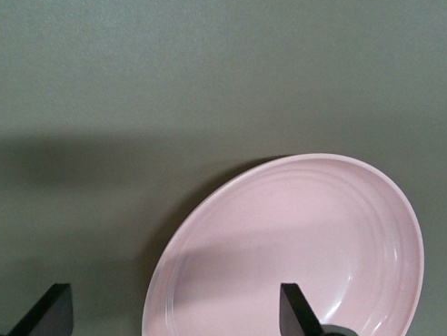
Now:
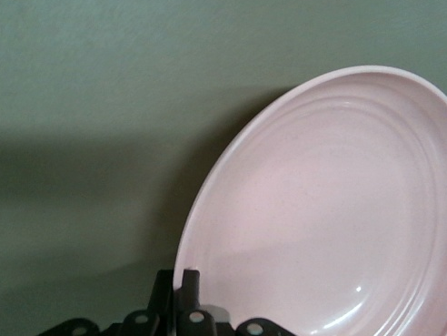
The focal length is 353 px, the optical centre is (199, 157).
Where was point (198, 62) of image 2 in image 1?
[224, 108]
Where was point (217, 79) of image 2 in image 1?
[239, 121]
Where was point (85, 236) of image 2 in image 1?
[130, 245]
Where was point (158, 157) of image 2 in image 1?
[189, 183]
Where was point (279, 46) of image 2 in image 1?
[292, 93]
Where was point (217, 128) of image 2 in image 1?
[238, 161]
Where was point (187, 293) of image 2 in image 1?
on the gripper
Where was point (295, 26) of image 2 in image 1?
[307, 76]
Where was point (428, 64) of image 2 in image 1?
[428, 103]
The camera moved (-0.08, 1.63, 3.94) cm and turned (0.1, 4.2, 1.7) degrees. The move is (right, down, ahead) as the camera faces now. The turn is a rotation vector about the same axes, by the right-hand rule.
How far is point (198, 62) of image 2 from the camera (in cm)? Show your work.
Match in image 1: (224, 108)
Lens distortion: small
Corrected for the turn = (224, 108) rotated by (-0.1, -4.2, -1.7) degrees = (197, 108)
Shift in y = 108 - 62 = 46 px
Pixels from centre = 108 - 157 = -49 px
Depth = (focal length × move down - pixels from centre × move ahead) / shift = (353 × 1.63 - (-49) × 3.94) / 46 = (575.39 - (-193.06)) / 46 = 768.45 / 46 = 16.7 cm
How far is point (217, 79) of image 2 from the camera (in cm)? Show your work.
Match in image 1: (239, 121)
Lens distortion: small
Corrected for the turn = (239, 121) rotated by (-0.1, -4.2, -1.7) degrees = (212, 121)
Shift in y = 121 - 79 = 42 px
Pixels from centre = 121 - 157 = -36 px
Depth = (focal length × move down - pixels from centre × move ahead) / shift = (353 × 1.63 - (-36) × 3.94) / 42 = (575.39 - (-141.84)) / 42 = 717.23 / 42 = 17.1 cm
